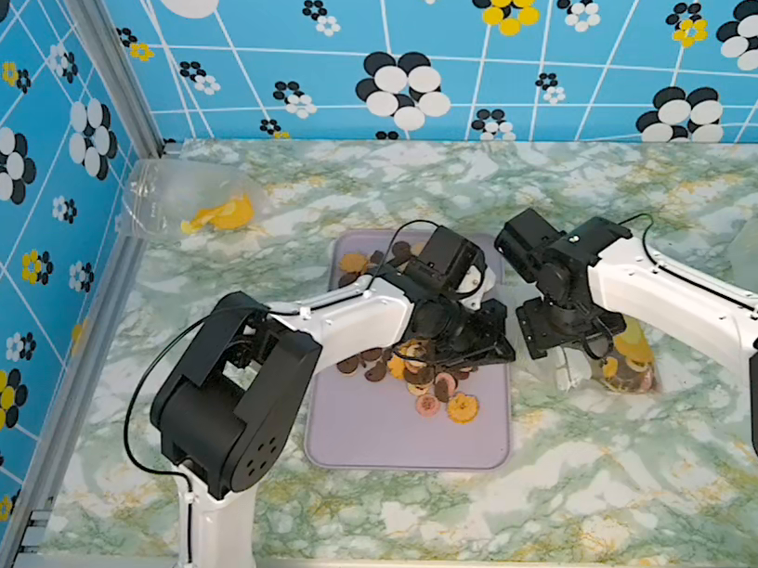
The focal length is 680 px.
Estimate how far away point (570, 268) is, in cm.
66.4
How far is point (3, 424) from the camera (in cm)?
86.7
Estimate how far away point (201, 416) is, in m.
0.513
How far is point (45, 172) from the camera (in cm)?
95.8
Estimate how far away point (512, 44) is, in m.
1.105
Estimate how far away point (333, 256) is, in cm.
107.1
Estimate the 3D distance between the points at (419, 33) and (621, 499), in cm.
73.0
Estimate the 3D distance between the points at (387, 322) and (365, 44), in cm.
58.2
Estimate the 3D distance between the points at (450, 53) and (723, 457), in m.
0.717
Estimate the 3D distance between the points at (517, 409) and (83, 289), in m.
0.684
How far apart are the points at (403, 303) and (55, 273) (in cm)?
59.2
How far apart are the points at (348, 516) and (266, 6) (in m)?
0.737
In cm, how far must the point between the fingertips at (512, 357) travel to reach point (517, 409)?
7.1
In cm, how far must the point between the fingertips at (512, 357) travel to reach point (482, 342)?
10.5
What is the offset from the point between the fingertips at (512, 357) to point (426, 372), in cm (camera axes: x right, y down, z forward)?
-11.5, 2.4, 1.8
